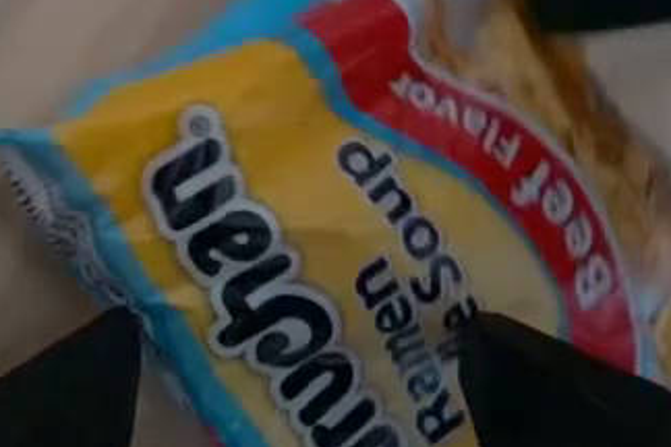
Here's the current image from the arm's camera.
- distance, fingertips to the beef packet: 2.4 centimetres
